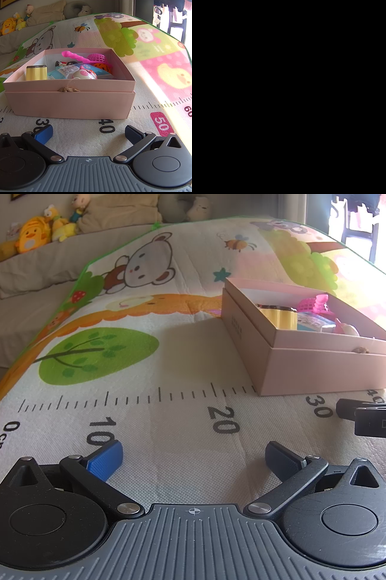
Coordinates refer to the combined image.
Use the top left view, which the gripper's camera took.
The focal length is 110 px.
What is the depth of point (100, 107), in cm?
15.5
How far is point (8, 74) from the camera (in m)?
0.32
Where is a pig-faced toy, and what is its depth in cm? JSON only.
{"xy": [85, 74], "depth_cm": 16.3}
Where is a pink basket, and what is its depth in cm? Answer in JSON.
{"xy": [97, 59], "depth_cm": 25.2}
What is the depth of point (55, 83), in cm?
13.4
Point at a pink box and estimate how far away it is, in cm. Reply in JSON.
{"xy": [69, 102], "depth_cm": 14.9}
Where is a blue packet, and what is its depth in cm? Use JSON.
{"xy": [71, 69], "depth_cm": 20.9}
